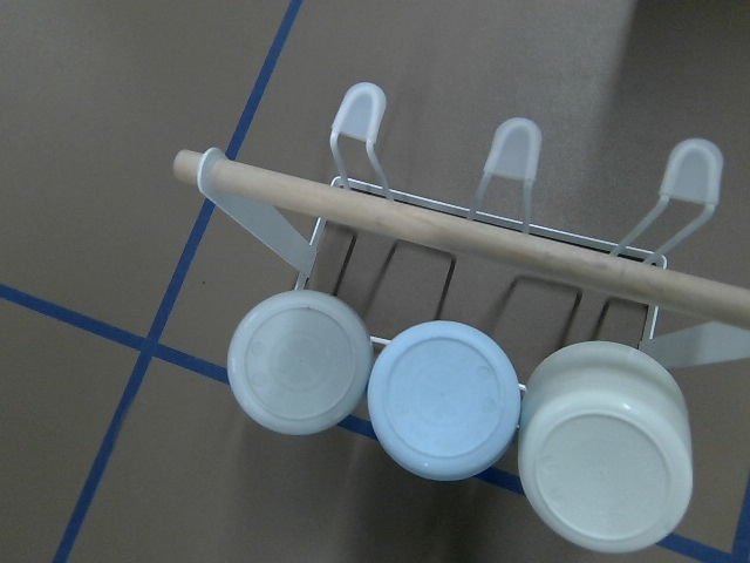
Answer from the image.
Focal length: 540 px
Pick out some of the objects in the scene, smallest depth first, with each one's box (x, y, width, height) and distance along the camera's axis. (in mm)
white round container: [519, 341, 174, 211]; 188 mm
white round container: [368, 321, 152, 160]; 202 mm
white round container: [227, 290, 146, 144]; 214 mm

